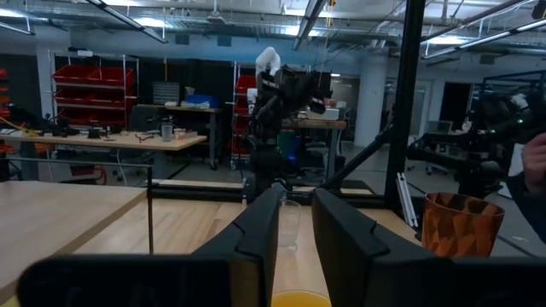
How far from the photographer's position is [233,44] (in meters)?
5.031

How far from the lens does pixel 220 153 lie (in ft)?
14.993

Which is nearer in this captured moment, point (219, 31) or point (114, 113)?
point (114, 113)

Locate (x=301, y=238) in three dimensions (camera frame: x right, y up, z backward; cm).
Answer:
(5.6, -17.2, -58.2)

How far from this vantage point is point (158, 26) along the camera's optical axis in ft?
15.368

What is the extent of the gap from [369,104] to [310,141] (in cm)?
229.9

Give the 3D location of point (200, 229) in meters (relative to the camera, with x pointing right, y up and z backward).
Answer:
(-0.159, -0.158, -0.594)

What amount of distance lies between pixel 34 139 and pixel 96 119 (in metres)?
1.974

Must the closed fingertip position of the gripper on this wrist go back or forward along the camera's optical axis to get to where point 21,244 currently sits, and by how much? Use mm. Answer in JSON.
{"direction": "forward", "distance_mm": 114}

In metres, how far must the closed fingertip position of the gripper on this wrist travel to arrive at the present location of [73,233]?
0.243

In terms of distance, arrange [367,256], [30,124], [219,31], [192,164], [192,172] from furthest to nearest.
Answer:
1. [219,31]
2. [192,164]
3. [192,172]
4. [30,124]
5. [367,256]

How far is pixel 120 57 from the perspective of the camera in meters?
4.595

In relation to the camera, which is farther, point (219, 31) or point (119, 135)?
point (219, 31)

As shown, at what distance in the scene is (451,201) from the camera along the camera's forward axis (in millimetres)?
399

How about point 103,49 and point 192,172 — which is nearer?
point 192,172

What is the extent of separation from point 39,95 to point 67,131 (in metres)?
2.541

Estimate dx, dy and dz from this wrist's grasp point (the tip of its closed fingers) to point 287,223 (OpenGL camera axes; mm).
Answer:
(20, -136, -535)

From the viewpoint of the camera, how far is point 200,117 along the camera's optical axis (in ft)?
14.278

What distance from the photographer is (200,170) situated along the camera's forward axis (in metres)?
4.145

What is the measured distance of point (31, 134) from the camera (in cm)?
249.1

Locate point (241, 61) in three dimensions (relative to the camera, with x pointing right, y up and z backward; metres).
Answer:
(-0.597, 1.714, -4.990)

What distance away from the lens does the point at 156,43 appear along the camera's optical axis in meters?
4.875

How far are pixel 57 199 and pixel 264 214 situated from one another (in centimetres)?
35.2

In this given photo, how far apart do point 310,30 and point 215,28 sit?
5.558 ft

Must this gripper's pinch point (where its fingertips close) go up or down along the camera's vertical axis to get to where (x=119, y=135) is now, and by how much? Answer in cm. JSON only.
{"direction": "up", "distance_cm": 23.2}

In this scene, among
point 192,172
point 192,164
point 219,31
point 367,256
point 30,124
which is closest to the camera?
point 367,256
